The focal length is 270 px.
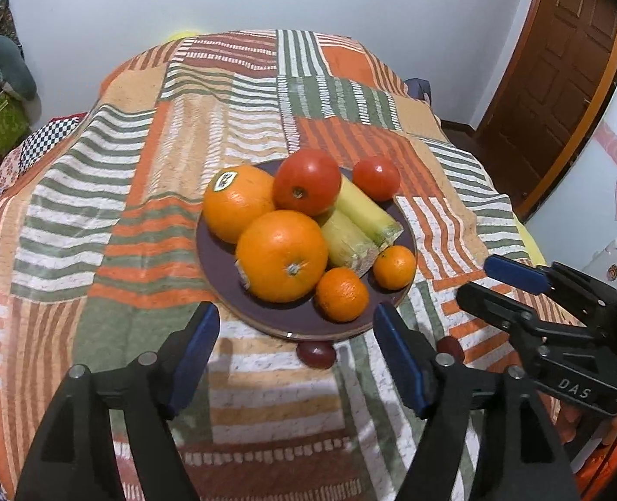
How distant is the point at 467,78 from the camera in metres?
1.358

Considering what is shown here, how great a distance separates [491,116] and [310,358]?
7.450 feet

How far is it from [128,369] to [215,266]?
0.432 ft

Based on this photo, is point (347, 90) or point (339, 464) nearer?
point (339, 464)

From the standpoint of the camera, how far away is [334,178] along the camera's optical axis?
0.181 metres

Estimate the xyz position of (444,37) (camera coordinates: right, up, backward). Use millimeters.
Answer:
(849, 1268, -1063)

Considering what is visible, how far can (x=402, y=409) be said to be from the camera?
15.3cm

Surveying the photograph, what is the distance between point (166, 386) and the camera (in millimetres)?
64

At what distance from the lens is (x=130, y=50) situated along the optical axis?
73.8cm

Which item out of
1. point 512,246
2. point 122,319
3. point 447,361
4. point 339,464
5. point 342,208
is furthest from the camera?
point 512,246

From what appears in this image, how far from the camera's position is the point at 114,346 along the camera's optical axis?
0.143 metres

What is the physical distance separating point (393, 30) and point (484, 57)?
33.24 inches

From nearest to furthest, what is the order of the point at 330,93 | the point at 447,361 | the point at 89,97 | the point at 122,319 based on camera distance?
the point at 447,361
the point at 122,319
the point at 330,93
the point at 89,97

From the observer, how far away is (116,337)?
0.148 m

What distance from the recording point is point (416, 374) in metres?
0.072

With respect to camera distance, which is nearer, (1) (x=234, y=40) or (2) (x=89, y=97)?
(1) (x=234, y=40)

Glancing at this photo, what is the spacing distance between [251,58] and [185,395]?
534 millimetres

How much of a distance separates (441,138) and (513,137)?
1699 millimetres

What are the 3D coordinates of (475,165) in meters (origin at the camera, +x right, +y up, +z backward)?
(0.295, 0.145, -0.385)

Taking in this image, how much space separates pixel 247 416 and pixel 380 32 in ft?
5.185

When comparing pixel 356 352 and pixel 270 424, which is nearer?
pixel 270 424

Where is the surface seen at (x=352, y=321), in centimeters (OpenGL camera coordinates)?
(3.2, -5.1, -18.3)

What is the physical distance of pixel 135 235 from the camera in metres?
0.206
